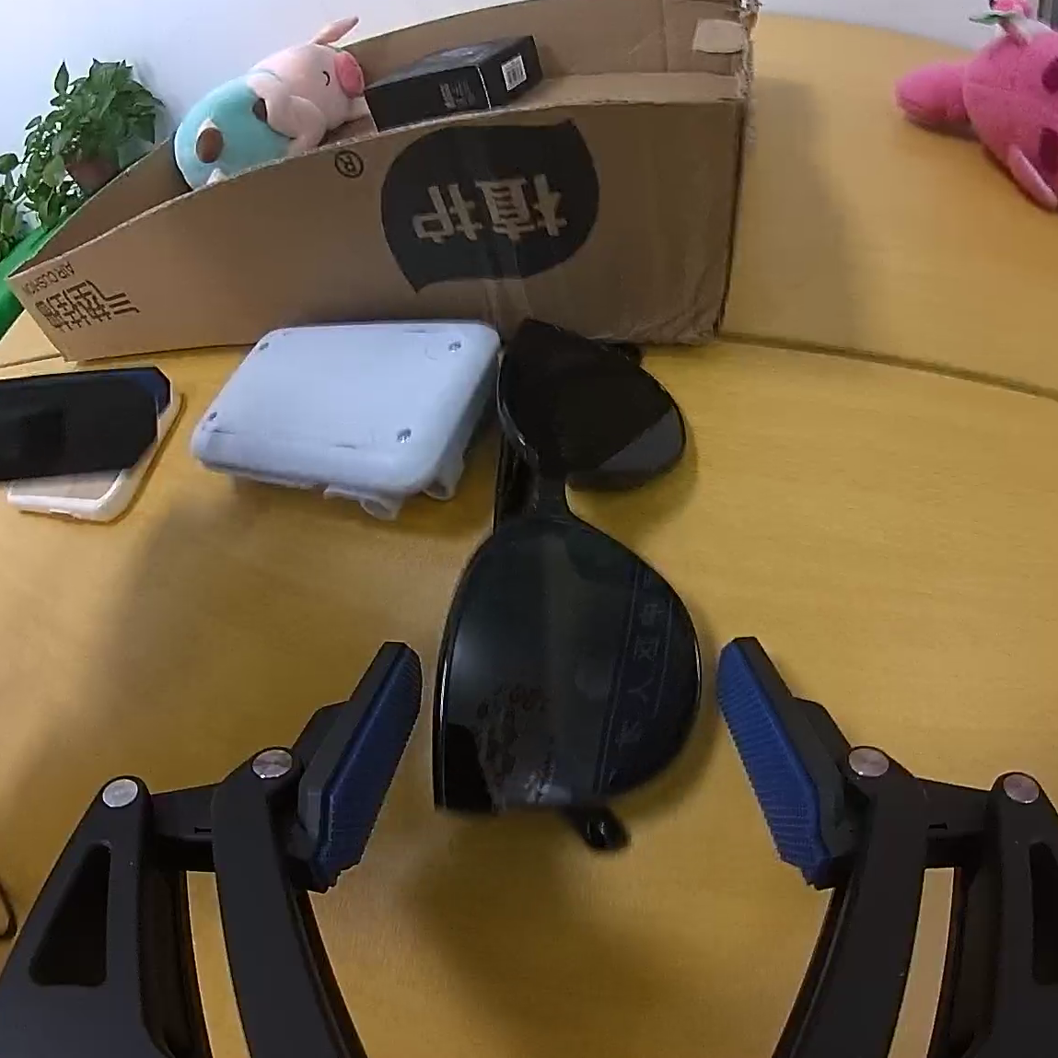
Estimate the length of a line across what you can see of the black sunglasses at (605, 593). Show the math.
Actual size ≈ 4.6 cm
Edges: (466, 563), (688, 612)
Size in the image = √((688 - 466)² + (612 - 563)²) = 227 px
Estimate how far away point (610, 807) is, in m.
0.111
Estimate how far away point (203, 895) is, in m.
0.105
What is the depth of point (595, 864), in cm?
10.4
